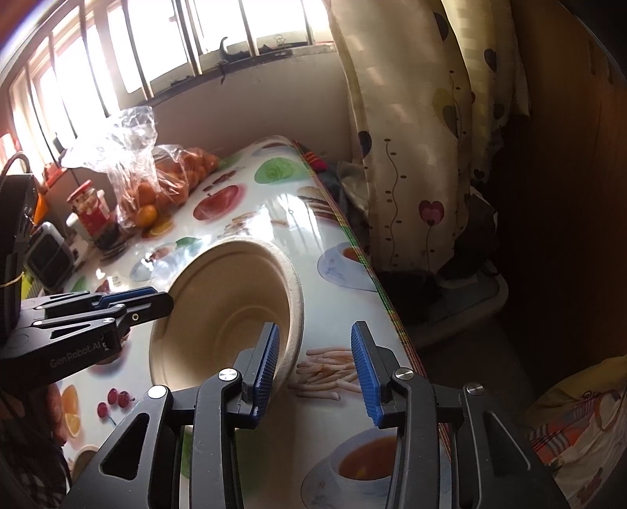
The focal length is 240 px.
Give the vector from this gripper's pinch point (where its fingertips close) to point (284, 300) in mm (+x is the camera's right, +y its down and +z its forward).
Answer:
(-21, -13, 37)

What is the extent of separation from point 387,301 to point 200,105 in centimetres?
57.0

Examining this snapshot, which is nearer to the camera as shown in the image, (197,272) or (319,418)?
(319,418)

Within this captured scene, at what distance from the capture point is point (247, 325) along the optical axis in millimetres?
179

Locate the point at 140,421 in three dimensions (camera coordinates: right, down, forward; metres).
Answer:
(-0.055, 0.050, 0.050)

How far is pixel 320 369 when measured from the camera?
150 mm

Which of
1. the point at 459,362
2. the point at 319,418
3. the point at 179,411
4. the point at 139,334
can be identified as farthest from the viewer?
the point at 459,362

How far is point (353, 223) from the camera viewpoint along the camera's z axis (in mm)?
495

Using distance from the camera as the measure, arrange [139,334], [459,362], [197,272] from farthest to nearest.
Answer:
[459,362] → [139,334] → [197,272]

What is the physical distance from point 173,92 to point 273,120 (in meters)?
0.27

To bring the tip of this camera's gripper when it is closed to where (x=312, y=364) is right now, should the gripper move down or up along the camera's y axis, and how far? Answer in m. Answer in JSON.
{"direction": "down", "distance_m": 0.030}

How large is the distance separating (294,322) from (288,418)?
0.243 feet

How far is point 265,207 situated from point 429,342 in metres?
0.45

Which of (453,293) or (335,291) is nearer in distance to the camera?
(335,291)

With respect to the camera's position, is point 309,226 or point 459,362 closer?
point 309,226

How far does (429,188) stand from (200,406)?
37.0 centimetres

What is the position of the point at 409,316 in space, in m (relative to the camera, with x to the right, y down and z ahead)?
(0.215, 0.110, 0.500)

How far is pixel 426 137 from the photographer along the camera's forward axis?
27.7 cm

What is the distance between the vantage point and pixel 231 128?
0.48 metres

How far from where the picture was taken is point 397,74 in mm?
239

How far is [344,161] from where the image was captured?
0.60m

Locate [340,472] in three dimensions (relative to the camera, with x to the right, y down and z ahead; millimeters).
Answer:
(16, 120, 102)

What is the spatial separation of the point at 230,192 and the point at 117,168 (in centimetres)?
24.2

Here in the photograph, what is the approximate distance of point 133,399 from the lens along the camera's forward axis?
151 mm

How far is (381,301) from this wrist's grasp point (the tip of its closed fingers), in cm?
7.5

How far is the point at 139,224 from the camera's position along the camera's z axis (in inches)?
13.17

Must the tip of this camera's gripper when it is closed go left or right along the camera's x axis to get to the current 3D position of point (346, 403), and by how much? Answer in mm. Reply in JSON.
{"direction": "right", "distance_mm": 20}
